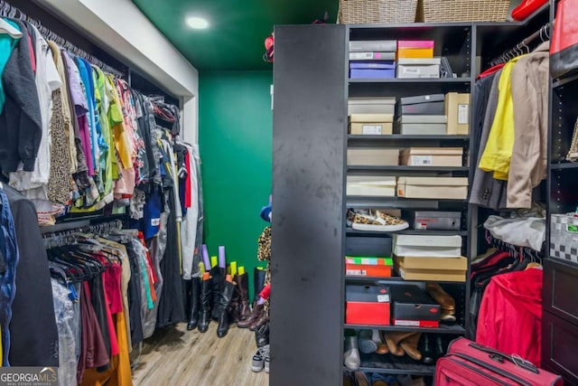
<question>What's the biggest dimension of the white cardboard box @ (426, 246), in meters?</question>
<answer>0.306 meters.</answer>
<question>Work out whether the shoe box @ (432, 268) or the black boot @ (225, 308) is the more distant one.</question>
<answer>The black boot.</answer>
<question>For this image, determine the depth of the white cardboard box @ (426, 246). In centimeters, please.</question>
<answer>152.0 centimeters.</answer>
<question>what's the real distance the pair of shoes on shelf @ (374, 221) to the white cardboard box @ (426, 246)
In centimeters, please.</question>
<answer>25.6 centimeters.</answer>
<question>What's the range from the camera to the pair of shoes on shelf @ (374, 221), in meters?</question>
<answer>1.540 meters.</answer>
